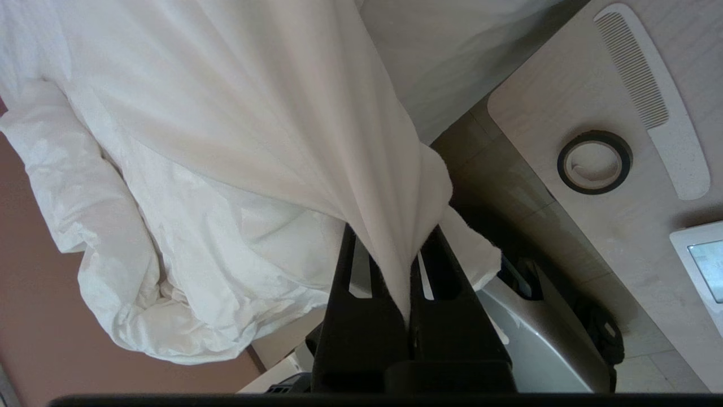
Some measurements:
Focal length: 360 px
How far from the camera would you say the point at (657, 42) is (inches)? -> 11.6in.
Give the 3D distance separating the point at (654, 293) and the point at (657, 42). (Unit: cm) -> 22.7cm.
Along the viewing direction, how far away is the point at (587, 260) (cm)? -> 89.9cm.
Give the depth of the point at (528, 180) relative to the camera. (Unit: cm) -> 91.6cm.
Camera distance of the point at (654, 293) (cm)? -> 34.6cm.
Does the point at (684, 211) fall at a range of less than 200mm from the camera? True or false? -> False.
